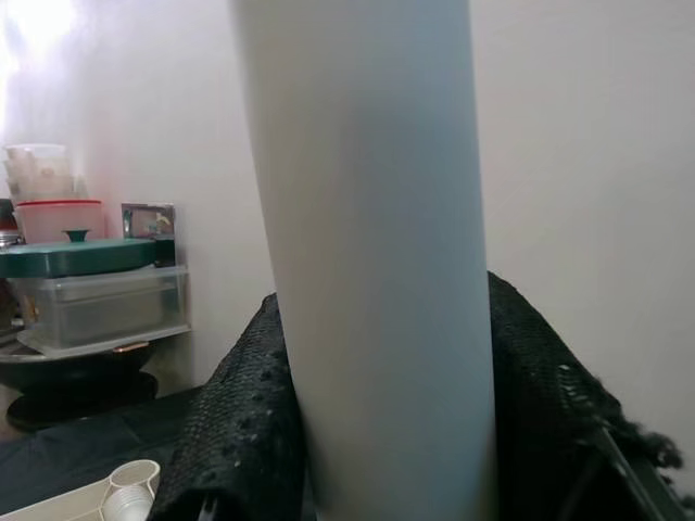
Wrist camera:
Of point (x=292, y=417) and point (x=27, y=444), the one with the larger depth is point (x=27, y=444).
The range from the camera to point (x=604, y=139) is 43 cm.
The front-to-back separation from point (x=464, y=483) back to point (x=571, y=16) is 38 cm.
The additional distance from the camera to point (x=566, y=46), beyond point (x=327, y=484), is 38 cm.
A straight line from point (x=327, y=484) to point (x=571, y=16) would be 51 cm long.
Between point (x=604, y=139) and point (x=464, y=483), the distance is 46 cm.
